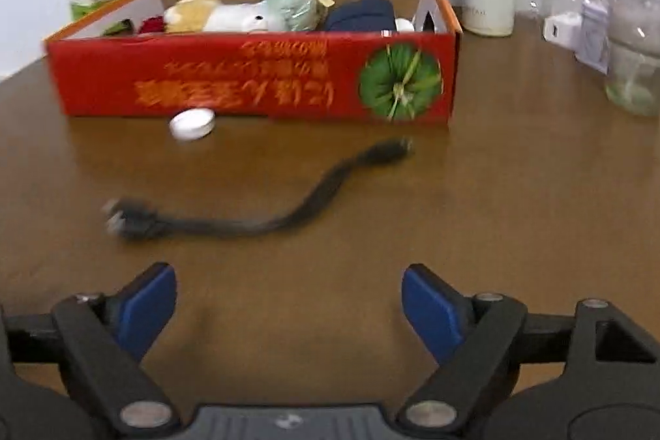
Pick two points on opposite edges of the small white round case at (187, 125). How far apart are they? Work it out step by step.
True size ≈ 3.5 cm
Edges: (169, 129), (215, 120)
Size in the image = √((215 − 169)² + (129 − 120)²) = 47 px
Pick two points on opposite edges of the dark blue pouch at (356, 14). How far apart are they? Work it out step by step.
True size ≈ 6.6 cm
Edges: (327, 16), (394, 13)
Size in the image = √((394 − 327)² + (16 − 13)²) = 67 px
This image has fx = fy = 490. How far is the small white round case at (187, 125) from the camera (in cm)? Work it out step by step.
Distance from the camera = focal length × true size ÷ size in the image = 490 × 3.5 ÷ 47 = 36.5 cm
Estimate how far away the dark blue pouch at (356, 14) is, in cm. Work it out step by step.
Distance from the camera = focal length × true size ÷ size in the image = 490 × 6.6 ÷ 67 = 48.3 cm
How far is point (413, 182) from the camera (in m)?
0.287
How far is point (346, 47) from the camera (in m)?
0.318
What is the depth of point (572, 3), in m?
0.555
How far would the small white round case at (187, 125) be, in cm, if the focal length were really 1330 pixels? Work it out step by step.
Distance from the camera = focal length × true size ÷ size in the image = 1330 × 3.5 ÷ 47 = 99.0 cm
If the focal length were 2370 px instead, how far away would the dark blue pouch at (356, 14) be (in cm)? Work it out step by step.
Distance from the camera = focal length × true size ÷ size in the image = 2370 × 6.6 ÷ 67 = 233.5 cm
